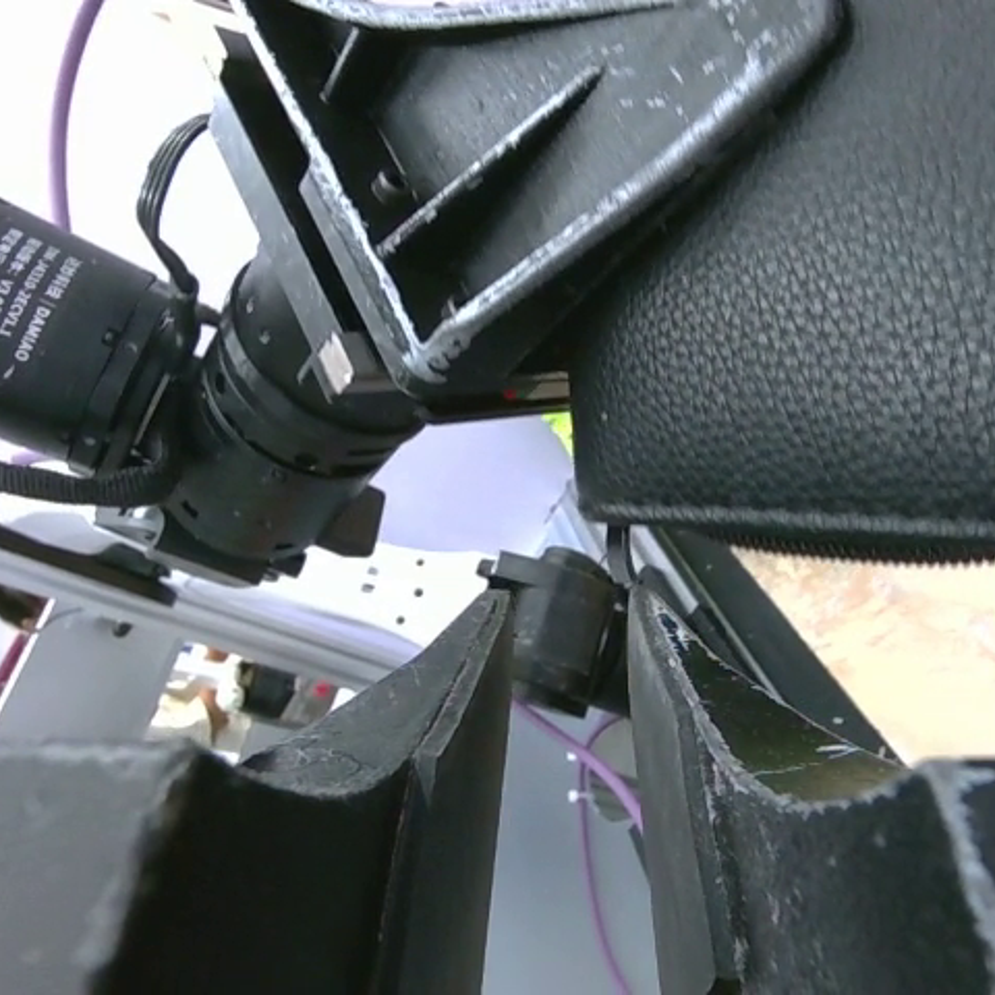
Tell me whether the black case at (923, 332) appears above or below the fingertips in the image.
above
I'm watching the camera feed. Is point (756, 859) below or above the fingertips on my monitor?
below
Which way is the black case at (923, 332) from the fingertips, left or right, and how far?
right 1.7 inches
